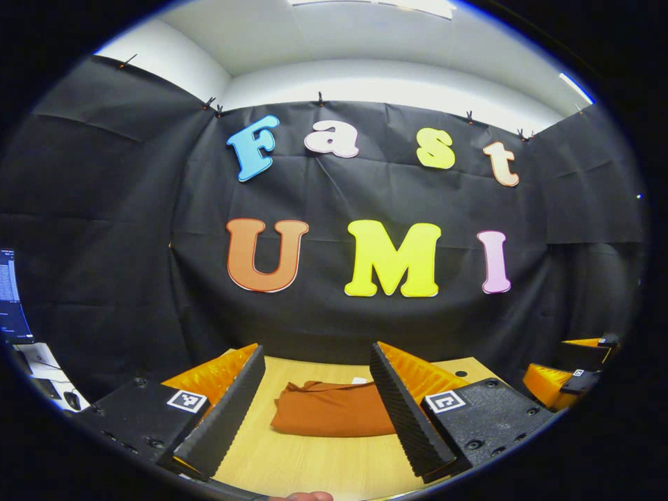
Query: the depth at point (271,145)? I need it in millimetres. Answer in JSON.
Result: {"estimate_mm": 830}
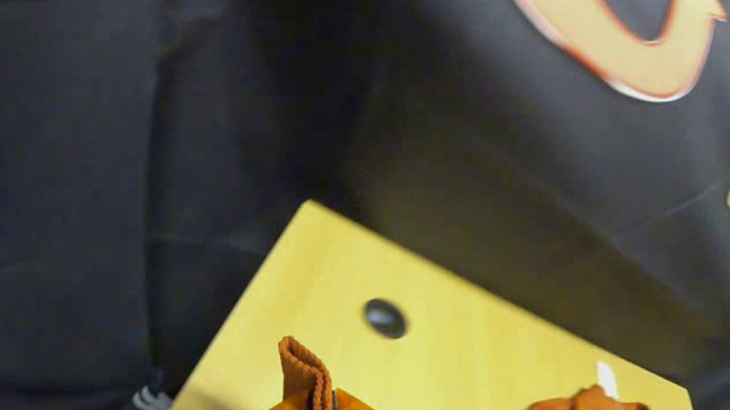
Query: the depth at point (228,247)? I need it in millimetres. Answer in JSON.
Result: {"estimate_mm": 506}
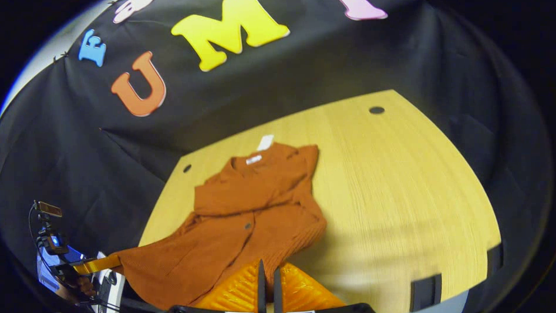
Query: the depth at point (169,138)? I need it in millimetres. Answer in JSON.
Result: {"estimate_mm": 817}
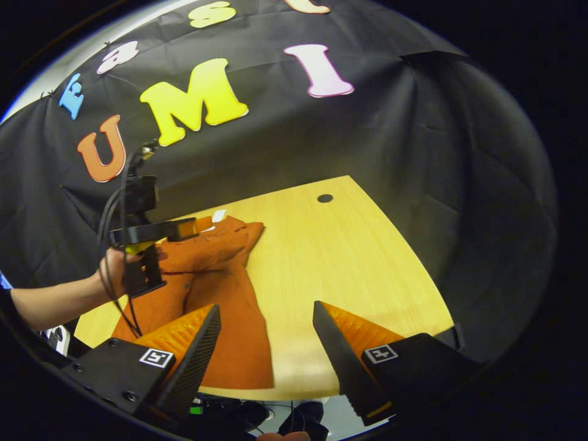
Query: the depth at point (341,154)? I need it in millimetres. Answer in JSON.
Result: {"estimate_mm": 727}
